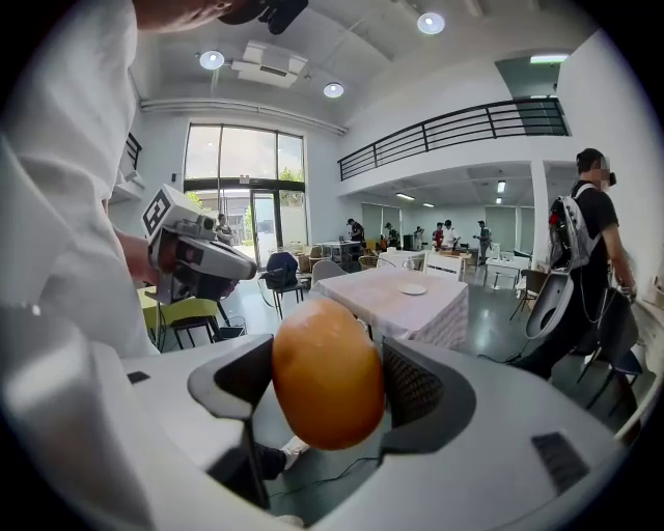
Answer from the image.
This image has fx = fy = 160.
Which one's further back, the spot at (394, 255) or the spot at (260, 268)?
Answer: The spot at (260, 268).
Would you say the spot at (247, 190) sits under 8.2 m away from the camera?
Answer: Yes.
For this image, determine the depth of the spot at (447, 341).
Answer: 0.65 m.
